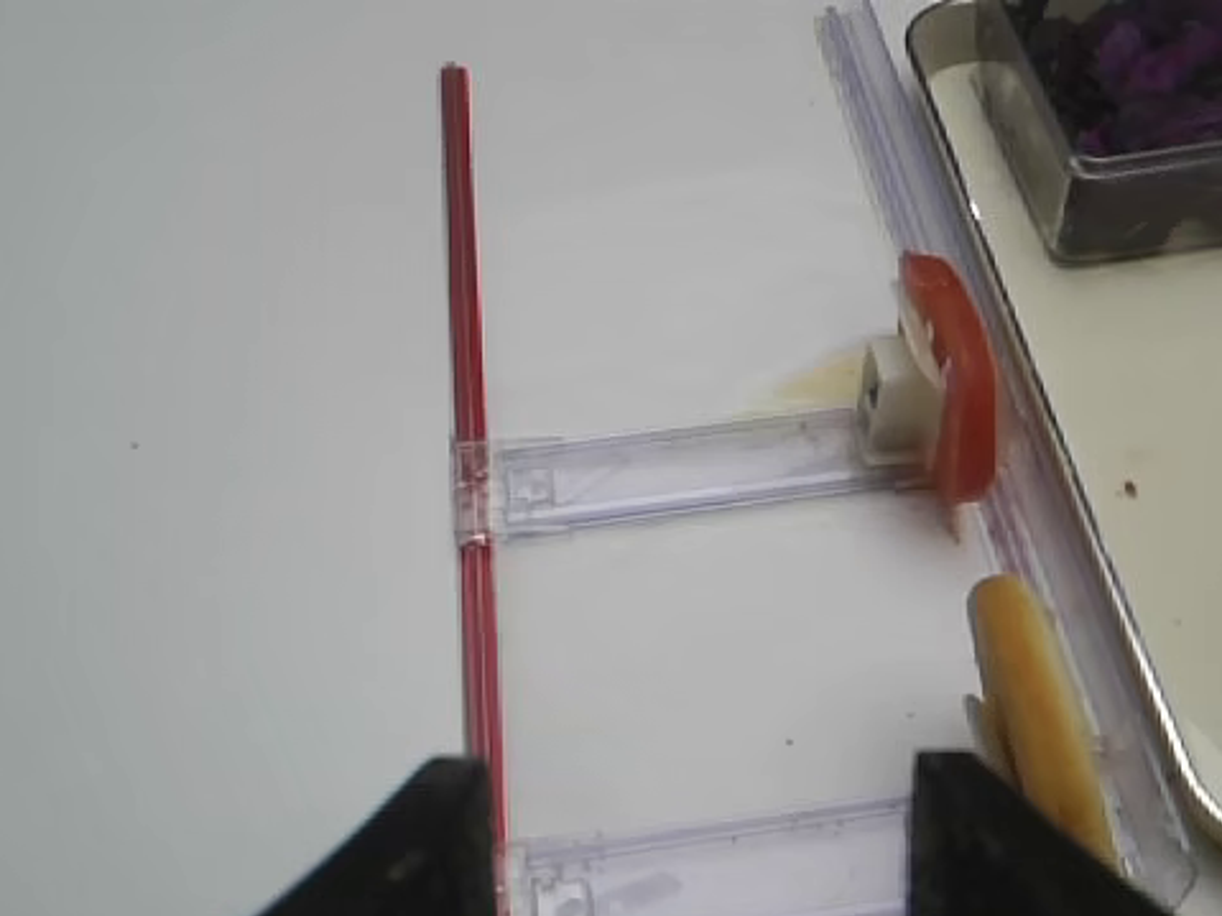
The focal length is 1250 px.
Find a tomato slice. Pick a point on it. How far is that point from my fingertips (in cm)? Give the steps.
Where the fingertips would meet: pixel (705, 841), depth: about 12.1 cm
Tomato slice: pixel (965, 445), depth: about 36.1 cm
Ahead = object depth - fingertip depth = 36.1 - 12.1 = 24.0 cm
Right of the fingertips: about 7.7 cm
Down from the fingertips: about -5.9 cm
Straight-line distance = sqrt(ahead^2 + right^2 + down^2) = sqrt(24.0^2 + 7.7^2 + (-5.9)^2) = 25.9 cm
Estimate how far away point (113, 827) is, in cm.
35.1
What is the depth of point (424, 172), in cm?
49.9
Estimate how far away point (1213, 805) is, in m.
0.320
